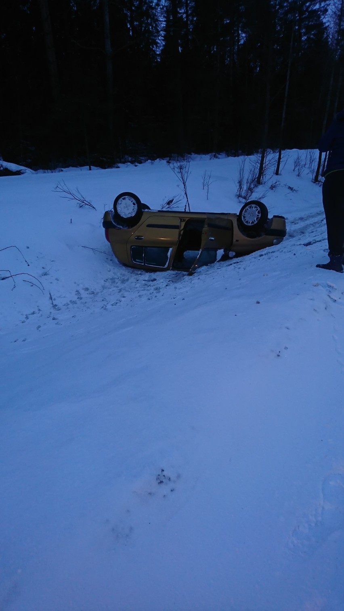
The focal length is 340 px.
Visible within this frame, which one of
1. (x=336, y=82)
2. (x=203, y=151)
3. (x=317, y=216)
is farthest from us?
(x=203, y=151)

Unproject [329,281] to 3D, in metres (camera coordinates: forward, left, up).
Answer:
(2.98, -1.40, 0.21)

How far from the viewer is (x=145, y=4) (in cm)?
1570

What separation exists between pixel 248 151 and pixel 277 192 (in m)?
11.2

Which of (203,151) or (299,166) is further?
(203,151)

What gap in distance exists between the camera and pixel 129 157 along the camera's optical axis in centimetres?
1761

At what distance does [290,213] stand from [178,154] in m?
10.3

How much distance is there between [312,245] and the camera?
4.68 m

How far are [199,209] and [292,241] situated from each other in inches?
149

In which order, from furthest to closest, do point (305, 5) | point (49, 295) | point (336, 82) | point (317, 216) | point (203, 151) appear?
point (203, 151)
point (336, 82)
point (305, 5)
point (317, 216)
point (49, 295)

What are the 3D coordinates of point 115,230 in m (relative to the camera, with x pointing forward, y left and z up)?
(5.32, 0.89, 1.19)

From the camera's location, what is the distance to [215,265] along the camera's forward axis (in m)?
5.34

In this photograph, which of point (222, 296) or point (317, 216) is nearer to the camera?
point (222, 296)

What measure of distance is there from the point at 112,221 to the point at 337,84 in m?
18.3

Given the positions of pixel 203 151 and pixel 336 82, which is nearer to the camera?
pixel 336 82

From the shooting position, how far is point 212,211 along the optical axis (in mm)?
8867

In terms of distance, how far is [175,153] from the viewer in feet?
60.3

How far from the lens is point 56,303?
461 cm

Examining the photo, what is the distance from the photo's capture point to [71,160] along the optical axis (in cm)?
1541

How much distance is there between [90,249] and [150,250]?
1259 mm

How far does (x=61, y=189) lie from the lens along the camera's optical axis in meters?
7.54

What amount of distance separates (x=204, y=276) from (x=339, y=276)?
1934 mm

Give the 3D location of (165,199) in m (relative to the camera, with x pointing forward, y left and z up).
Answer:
(8.71, 0.16, 2.77)
